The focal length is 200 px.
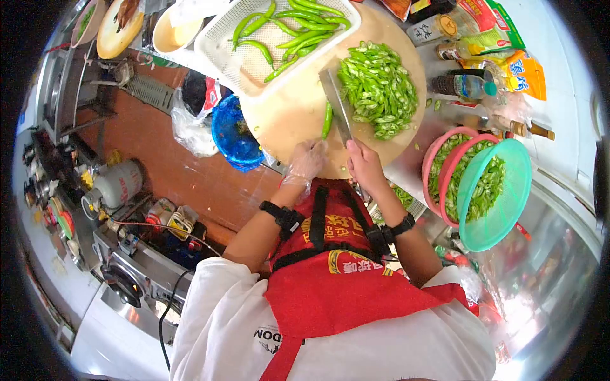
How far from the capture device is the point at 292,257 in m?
0.389

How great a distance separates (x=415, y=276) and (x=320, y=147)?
13.36 inches

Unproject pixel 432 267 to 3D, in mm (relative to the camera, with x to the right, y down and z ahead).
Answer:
(239, 160, 305)

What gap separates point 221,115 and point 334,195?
0.761 meters

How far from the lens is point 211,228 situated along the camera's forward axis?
1.537m

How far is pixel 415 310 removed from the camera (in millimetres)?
197

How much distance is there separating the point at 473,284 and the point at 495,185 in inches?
19.15

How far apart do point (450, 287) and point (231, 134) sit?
42.94 inches

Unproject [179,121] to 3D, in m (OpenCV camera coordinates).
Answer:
(-0.808, -0.398, 0.964)

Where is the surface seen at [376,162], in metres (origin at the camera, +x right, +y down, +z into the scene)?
(0.132, -0.048, 0.374)

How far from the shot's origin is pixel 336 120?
17.40 inches

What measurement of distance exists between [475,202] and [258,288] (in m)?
0.513

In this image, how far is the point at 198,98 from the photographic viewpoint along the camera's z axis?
2.853 feet

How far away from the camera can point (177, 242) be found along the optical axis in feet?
4.179

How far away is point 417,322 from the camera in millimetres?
179

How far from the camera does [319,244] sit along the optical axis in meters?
0.385

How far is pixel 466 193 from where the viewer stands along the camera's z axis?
297 millimetres
